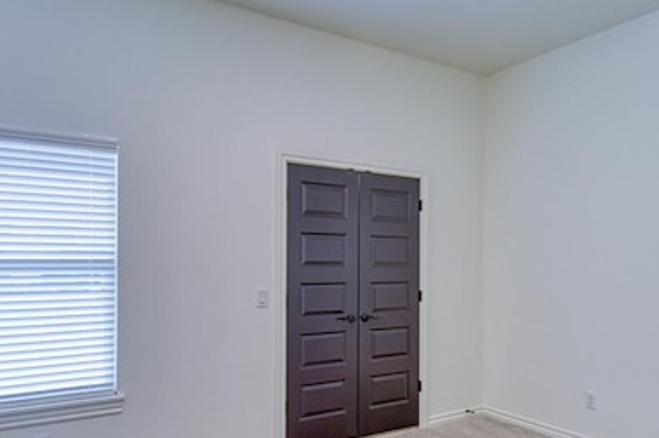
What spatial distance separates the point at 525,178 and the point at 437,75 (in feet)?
3.81

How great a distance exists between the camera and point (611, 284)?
12.3 feet

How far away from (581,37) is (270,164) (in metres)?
2.55

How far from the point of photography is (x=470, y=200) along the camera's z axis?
4.76 metres

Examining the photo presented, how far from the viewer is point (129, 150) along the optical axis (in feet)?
10.4

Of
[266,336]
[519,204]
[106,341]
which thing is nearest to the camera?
[106,341]

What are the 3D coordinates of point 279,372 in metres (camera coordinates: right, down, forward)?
(-0.35, 1.07, 3.62)

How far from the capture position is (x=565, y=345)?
13.2 feet

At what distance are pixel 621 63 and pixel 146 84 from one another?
3260 millimetres

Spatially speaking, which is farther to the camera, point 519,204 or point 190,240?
point 519,204

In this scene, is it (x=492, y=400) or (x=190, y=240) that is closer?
(x=190, y=240)

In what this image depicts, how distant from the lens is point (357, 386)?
13.1ft

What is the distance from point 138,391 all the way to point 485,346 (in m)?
3.02

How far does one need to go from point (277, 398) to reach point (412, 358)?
127 cm

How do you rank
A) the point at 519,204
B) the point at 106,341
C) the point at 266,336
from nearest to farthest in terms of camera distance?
the point at 106,341, the point at 266,336, the point at 519,204

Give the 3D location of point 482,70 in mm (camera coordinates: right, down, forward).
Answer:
(1371, -1319, 4758)

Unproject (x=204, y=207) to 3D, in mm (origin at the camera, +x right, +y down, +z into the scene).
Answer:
(-801, -67, 3408)

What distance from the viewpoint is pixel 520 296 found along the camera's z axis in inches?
174

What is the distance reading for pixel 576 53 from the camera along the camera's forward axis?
4116mm

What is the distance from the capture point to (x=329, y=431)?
3.81 metres

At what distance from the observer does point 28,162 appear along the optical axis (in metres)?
2.90

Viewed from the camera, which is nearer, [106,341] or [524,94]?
[106,341]

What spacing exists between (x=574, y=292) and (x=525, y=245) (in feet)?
1.90
